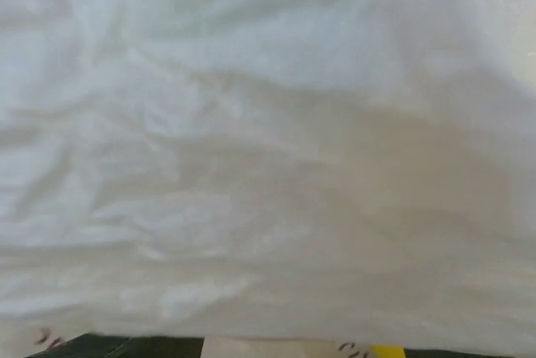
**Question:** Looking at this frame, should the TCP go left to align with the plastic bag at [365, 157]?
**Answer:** No

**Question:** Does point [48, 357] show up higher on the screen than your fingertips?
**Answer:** No

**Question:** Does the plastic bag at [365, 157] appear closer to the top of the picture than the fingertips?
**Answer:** Yes

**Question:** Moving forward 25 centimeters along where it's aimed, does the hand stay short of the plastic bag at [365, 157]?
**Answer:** No

